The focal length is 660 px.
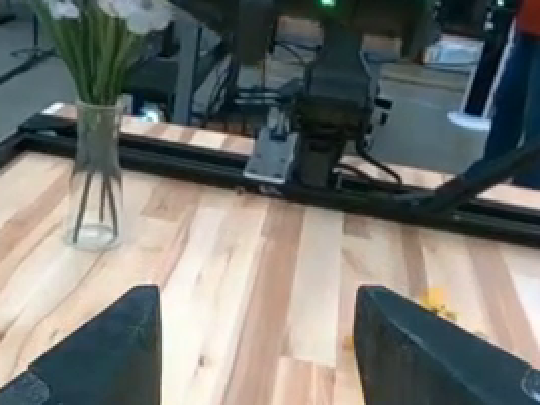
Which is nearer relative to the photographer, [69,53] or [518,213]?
[69,53]

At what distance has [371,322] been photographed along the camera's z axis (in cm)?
9.9

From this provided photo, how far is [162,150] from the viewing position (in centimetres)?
84.6

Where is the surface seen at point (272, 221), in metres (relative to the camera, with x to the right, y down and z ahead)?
(0.000, 0.022, 0.737)

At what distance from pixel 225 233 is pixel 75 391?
0.628 m

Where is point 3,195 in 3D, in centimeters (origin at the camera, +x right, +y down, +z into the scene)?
(-29.3, -0.8, 69.0)

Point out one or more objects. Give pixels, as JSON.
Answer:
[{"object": "clear vase", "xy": [94, 181]}]

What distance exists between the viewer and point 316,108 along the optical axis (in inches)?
29.05

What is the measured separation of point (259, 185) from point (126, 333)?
2.338 ft

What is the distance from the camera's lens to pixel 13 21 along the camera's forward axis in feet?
16.063

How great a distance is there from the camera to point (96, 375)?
0.071 meters

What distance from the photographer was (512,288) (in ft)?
2.284

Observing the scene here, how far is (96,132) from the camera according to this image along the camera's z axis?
23.02 inches

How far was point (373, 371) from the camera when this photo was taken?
0.323 feet

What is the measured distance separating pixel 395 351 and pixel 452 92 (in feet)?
15.878

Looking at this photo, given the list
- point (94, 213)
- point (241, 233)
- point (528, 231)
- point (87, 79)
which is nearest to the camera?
point (87, 79)

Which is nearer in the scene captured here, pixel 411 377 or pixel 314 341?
pixel 411 377

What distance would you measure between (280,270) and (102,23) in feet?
0.949
